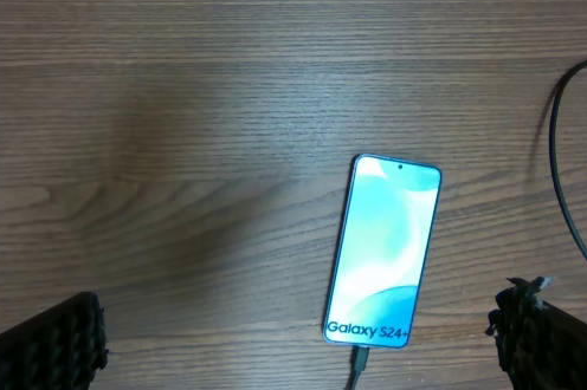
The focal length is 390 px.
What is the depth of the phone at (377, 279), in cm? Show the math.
True size ≈ 15.8 cm
Edges: (365, 345), (399, 160)
Size in the image = √((399 − 365)² + (345 − 160)²) = 188 px
Distance from the camera = focal length × true size / size in the image = 390 × 15.8 / 188 = 32.8 cm
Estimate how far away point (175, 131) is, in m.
0.291
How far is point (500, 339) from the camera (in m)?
0.094
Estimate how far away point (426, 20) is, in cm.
30.8
